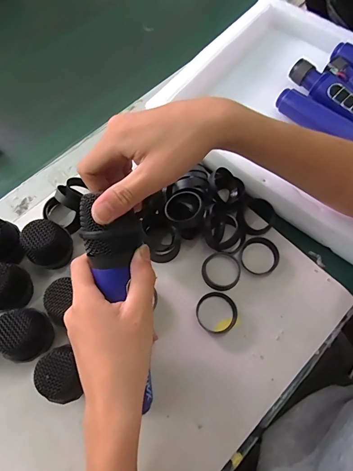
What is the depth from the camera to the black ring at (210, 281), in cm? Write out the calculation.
Edges: (201, 271), (241, 271)
Actual size parallel to the image plane: about 4.5 cm
Apparent size = 241 - 201 = 40 px
Focal length: about 330 px
Distance = focal length * actual size / apparent size = 330 * 4.5 / 40 = 37.1 cm
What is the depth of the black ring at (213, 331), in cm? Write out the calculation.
Edges: (215, 291), (215, 335)
Actual size parallel to the image plane: about 4.7 cm
Apparent size = 335 - 291 = 44 px
Distance = focal length * actual size / apparent size = 330 * 4.7 / 44 = 35.2 cm
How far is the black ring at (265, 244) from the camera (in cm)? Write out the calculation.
Edges: (239, 256), (279, 256)
Actual size parallel to the image plane: about 4.7 cm
Apparent size = 279 - 239 = 40 px
Distance = focal length * actual size / apparent size = 330 * 4.7 / 40 = 38.8 cm
